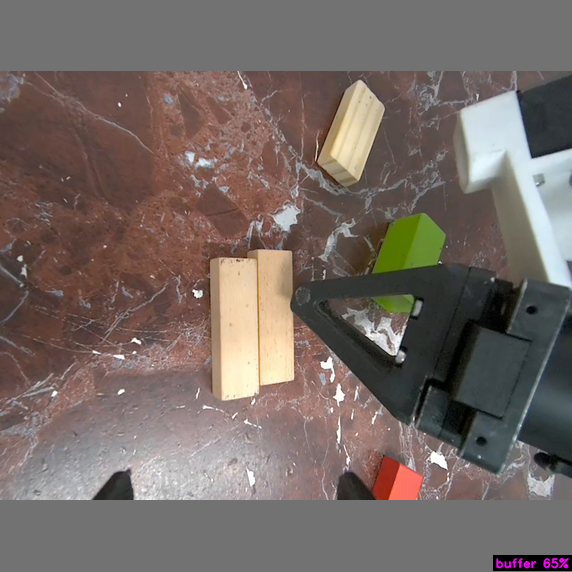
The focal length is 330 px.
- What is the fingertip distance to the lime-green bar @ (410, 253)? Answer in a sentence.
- The straight-line distance between the gripper tips and the lime-green bar @ (410, 253) is 20.1 centimetres.
